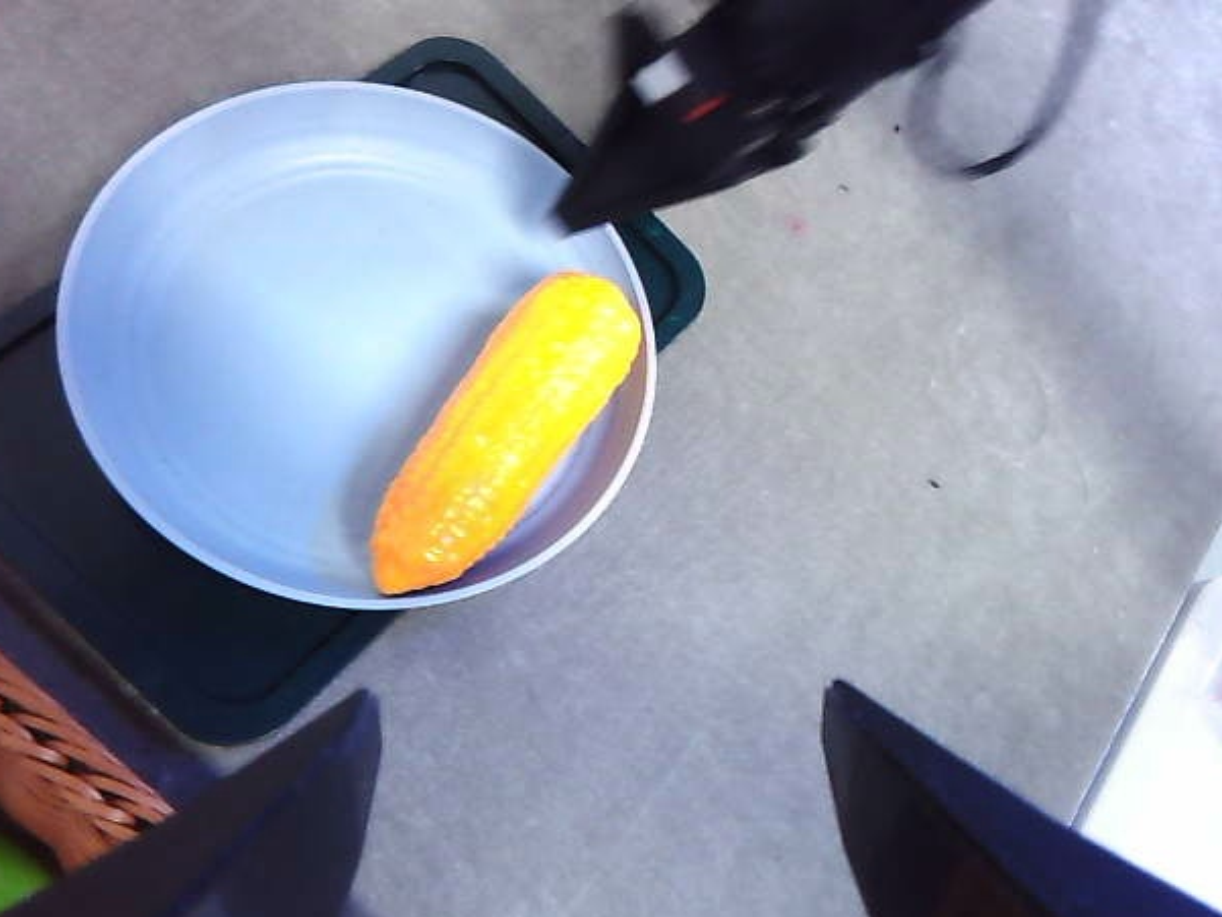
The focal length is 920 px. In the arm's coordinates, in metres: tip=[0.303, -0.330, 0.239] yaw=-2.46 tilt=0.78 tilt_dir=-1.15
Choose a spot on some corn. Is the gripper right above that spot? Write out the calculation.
Corn: pixel (507, 430)
Where the gripper would land: (455, 809)
Offset right in the image ≈ 0.005 m
Offset up in the image ≈ 0.117 m
Image right, in the arm's axes = (cos(yaw), sin(yaw)) = (cos(-2.46), sin(-2.46)) = (-0.777, -0.630)
Image up, in the arm's axes = (-sin(yaw), cos(yaw)) = (0.630, -0.777)
Move = offset right × image right + offset up × image up = 0.005 × (-0.777, -0.630) + 0.117 × (0.630, -0.777) = (0.070, -0.094) m
Target = tip + move = (0.303, -0.330) + (0.070, -0.094) = (0.373, -0.424) m
Distance to move = √(0.070² + (-0.094)²) = 0.117 m
Lined up (within 0.02 m)? 0.117 ≥ 0.02, so no
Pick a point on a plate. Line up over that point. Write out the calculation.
Plate: pixel (242, 265)
Where the gripper would land: (455, 809)
Offset right in the image ≈ -0.092 m
Offset up in the image ≈ 0.191 m
Image right, in the arm's axes = (cos(yaw), sin(yaw)) = (cos(-2.46), sin(-2.46)) = (-0.777, -0.630)
Image up, in the arm's axes = (-sin(yaw), cos(yaw)) = (0.630, -0.777)
Move = offset right × image right + offset up × image up = -0.092 × (-0.777, -0.630) + 0.191 × (0.630, -0.777) = (0.192, -0.090) m
Target = tip + move = (0.303, -0.330) + (0.192, -0.090) = (0.495, -0.420) m
Distance to move = √(0.192² + (-0.090)²) = 0.212 m
Lined up before the move (within 0.02 m)? 0.212 ≥ 0.02, so no
